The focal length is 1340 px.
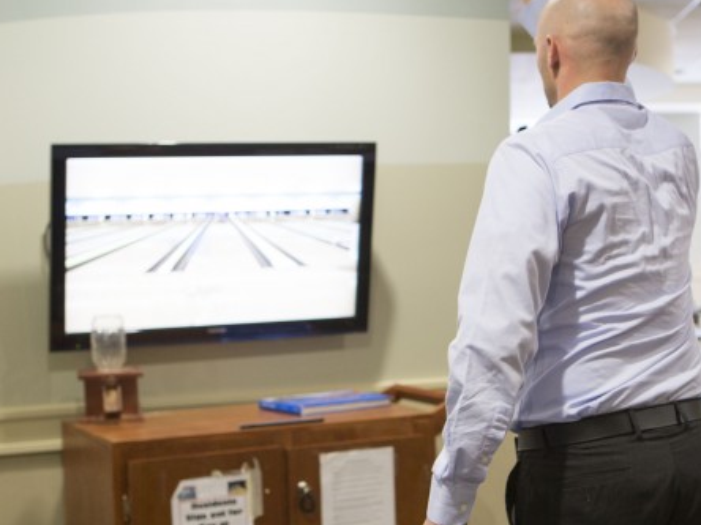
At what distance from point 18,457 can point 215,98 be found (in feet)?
4.27

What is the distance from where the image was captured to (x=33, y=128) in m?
4.30

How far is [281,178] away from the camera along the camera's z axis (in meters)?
4.35

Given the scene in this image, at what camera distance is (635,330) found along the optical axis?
7.77 ft

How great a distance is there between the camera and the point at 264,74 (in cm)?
454

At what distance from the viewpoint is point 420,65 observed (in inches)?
186

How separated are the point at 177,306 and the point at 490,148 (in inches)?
50.9

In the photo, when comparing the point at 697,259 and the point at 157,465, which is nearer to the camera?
the point at 157,465

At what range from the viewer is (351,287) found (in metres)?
4.53

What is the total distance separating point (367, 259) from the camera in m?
4.52

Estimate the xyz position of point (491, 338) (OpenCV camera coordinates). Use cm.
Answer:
(24, 13, 223)

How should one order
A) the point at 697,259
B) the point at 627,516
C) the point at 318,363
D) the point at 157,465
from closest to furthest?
the point at 627,516
the point at 157,465
the point at 318,363
the point at 697,259

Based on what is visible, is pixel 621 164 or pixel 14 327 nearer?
pixel 621 164

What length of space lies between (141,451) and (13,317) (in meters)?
0.75

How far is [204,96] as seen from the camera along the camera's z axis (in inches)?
176

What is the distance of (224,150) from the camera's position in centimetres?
424

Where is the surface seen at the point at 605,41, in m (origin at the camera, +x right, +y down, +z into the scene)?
(0.47, -0.41, 2.44)

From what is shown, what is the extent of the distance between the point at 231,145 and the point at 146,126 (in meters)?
0.33

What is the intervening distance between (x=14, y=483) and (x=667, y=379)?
258 cm

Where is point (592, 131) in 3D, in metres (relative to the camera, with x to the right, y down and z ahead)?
(0.43, -0.24, 2.38)

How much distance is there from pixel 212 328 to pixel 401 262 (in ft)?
2.49

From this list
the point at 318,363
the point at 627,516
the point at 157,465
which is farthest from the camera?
the point at 318,363

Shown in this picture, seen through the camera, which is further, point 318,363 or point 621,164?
point 318,363
